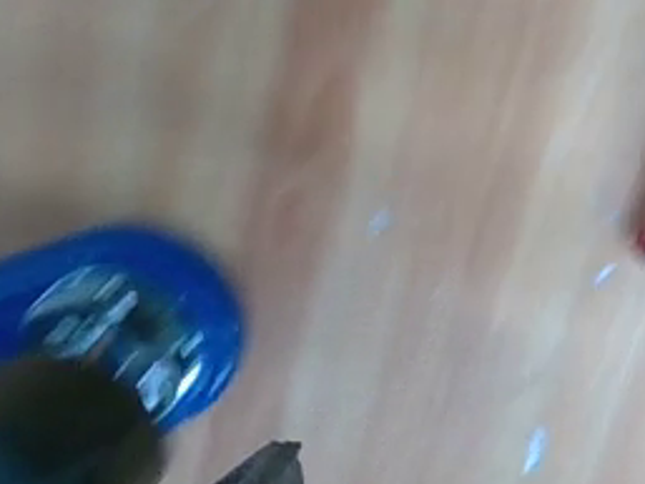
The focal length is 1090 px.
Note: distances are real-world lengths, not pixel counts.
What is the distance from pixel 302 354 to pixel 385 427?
21 millimetres

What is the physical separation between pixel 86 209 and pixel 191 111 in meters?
0.025

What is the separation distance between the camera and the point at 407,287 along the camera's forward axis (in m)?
0.191

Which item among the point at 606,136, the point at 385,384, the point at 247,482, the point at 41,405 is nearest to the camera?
the point at 247,482

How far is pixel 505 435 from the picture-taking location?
0.655 feet

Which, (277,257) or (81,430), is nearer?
(81,430)

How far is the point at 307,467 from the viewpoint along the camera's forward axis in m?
0.207

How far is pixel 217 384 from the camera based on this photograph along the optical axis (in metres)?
0.194

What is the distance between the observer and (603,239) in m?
0.184

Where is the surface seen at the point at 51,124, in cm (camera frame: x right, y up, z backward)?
(-4.3, 1.9, -18.7)

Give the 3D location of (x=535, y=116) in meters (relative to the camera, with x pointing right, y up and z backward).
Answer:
(0.035, 0.021, -0.178)

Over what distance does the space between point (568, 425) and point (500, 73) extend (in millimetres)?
67

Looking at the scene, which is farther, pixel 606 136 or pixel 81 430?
pixel 606 136

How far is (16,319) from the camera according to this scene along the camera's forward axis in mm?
189

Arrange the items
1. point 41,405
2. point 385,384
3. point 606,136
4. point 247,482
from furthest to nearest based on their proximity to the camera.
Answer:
point 385,384 → point 606,136 → point 41,405 → point 247,482

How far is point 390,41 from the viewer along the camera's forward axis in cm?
17.6

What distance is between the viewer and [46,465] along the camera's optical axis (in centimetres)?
14.0

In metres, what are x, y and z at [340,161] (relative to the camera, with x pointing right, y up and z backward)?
(0.004, 0.013, -0.184)

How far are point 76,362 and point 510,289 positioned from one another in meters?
0.075

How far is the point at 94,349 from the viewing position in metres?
0.186

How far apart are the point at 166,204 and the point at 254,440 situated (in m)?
0.048

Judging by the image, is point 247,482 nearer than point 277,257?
Yes

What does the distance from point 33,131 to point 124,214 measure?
19mm
